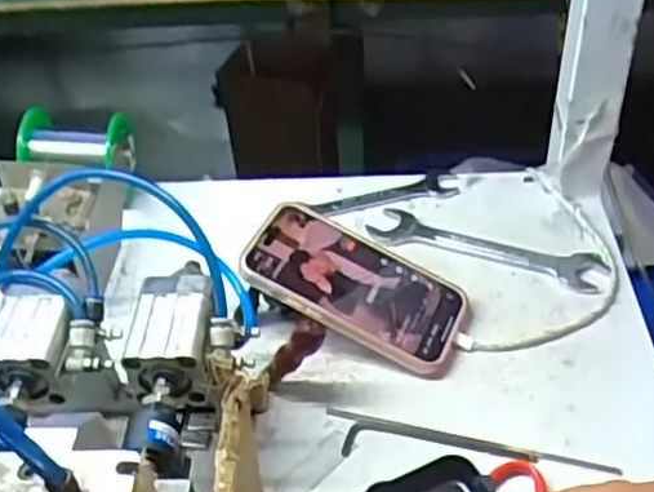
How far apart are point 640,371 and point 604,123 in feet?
0.648

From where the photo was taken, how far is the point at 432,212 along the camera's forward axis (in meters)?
0.626

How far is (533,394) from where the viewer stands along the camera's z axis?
0.482 m

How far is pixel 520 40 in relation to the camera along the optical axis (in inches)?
29.26

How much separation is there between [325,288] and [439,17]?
0.981ft

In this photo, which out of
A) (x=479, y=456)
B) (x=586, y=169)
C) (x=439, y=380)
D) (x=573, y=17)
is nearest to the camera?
(x=479, y=456)

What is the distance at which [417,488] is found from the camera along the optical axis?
421 mm

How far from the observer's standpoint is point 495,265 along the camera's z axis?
1.875ft

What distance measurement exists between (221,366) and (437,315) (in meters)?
0.185

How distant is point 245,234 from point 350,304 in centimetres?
15.4

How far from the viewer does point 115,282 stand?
0.595 metres

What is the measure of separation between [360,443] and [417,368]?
66 millimetres

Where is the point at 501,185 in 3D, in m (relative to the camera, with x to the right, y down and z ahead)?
(0.147, -0.051, 0.651)

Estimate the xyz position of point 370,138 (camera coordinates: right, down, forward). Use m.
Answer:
(0.077, -0.186, 1.355)

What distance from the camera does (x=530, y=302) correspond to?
54.1 centimetres

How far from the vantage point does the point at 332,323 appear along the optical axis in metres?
0.502

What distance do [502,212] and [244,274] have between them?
0.229 metres

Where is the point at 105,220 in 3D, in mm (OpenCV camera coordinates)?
(-183, -21, 647)

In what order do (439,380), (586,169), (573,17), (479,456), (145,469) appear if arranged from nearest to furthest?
(145,469)
(479,456)
(439,380)
(573,17)
(586,169)

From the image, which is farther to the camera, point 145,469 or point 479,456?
point 479,456

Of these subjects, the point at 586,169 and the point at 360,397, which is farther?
the point at 586,169

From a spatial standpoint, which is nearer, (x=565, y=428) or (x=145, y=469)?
(x=145, y=469)

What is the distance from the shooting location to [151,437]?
1.185 feet
